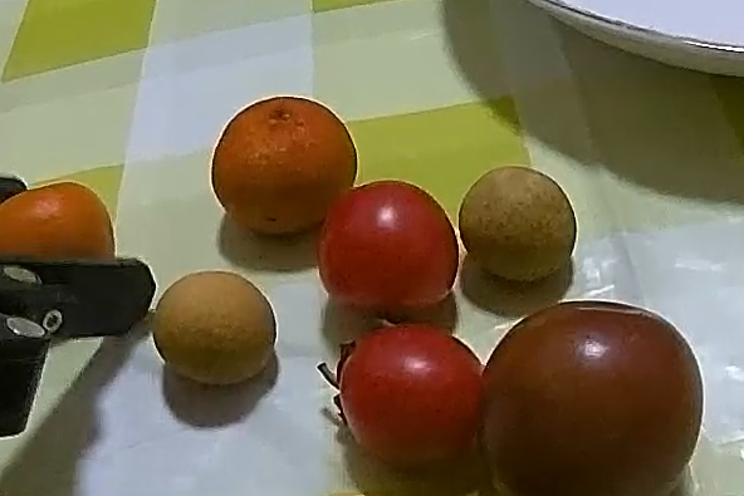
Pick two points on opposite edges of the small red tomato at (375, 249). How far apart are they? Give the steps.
Real size ≈ 3.0 cm
Edge pixels: (318, 249), (458, 249)
Size in the image = 458 − 318 = 140 px
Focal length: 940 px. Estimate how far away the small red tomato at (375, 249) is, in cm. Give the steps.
Depth = focal length × real size ÷ size in the image = 940 × 3.0 ÷ 140 = 20.1 cm
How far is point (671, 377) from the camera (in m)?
0.150
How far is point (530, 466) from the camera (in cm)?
15.8
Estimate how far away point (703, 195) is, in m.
0.214
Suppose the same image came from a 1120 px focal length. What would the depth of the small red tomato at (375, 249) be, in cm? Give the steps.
Depth = focal length × real size ÷ size in the image = 1120 × 3.0 ÷ 140 = 24.0 cm
